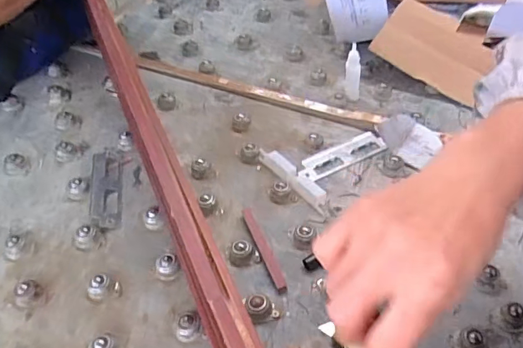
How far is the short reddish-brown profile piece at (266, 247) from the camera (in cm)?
50.2
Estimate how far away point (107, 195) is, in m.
0.57
